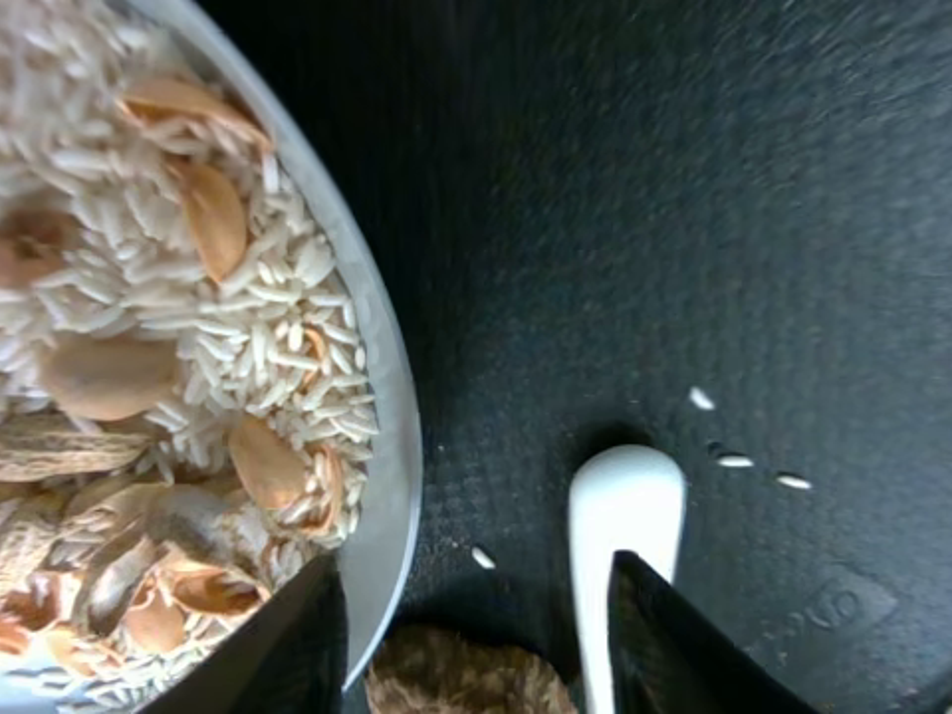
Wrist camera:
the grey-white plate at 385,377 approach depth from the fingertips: 21 millimetres
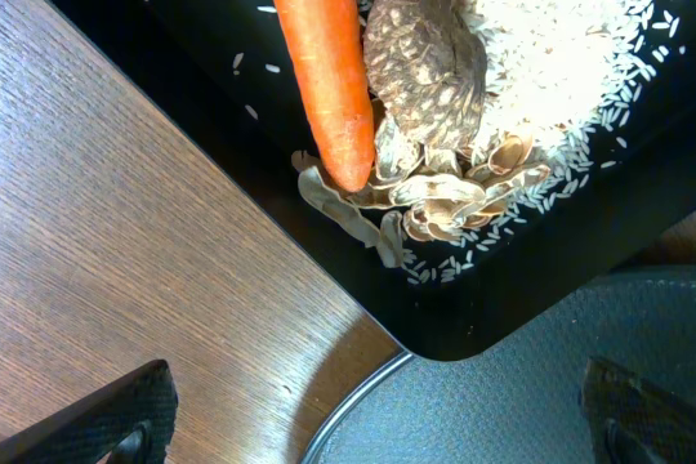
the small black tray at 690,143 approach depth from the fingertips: 94 millimetres
